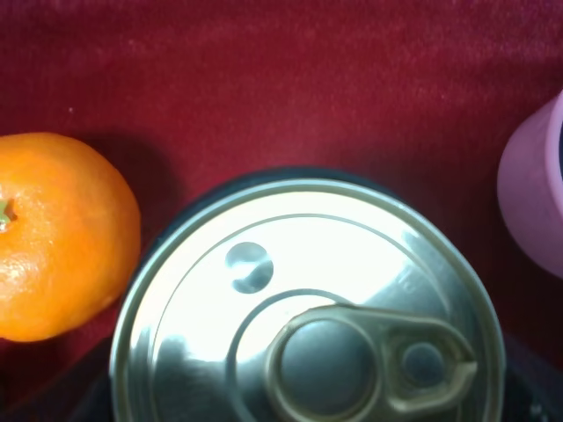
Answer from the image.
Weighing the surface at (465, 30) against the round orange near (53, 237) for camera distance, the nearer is the round orange near (53, 237).
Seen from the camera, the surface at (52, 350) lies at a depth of 21.7 cm.
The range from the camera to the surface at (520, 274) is 22.4 cm.
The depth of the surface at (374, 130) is 23.2 cm.
